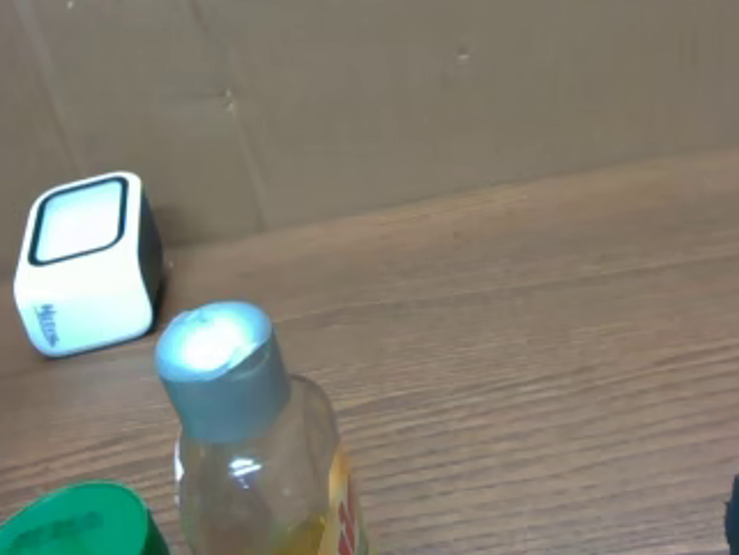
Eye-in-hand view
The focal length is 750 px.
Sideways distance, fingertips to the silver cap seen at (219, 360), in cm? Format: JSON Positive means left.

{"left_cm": 3.8}

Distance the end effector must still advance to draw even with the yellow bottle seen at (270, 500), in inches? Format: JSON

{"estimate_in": 2.9}

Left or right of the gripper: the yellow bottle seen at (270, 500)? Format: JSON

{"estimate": "left"}

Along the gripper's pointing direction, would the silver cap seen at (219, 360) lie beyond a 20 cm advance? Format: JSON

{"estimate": false}

